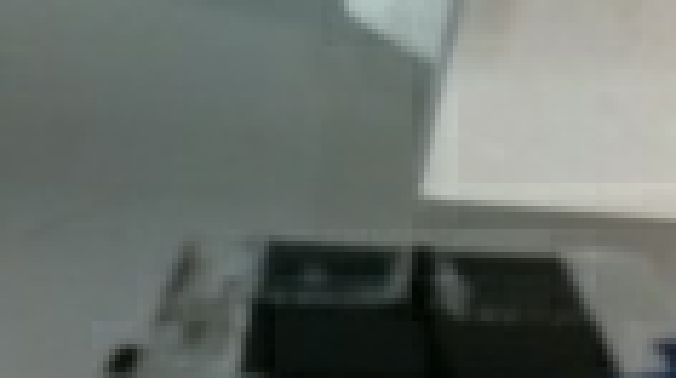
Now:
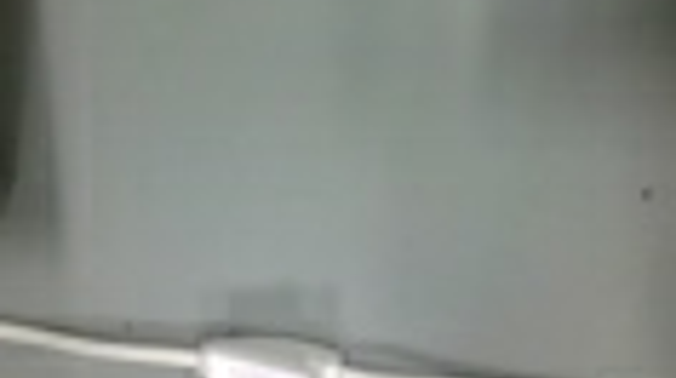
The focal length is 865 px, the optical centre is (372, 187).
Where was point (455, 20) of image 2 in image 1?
out of view
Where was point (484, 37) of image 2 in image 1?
out of view
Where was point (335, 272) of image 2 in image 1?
out of view
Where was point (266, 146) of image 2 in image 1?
out of view
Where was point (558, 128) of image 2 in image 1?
out of view
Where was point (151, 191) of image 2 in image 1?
out of view
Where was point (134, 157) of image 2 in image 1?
out of view
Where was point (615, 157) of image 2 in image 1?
out of view
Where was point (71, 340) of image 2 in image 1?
out of view
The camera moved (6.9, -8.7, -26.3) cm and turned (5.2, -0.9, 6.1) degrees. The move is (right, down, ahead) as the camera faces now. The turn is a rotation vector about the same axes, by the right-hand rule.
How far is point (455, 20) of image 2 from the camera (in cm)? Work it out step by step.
Match in image 1: out of view, so can't triangulate
Depth by eye: about 30.1 cm
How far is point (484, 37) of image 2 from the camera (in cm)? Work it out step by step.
Match in image 1: out of view, so can't triangulate
Depth by eye: about 30.3 cm
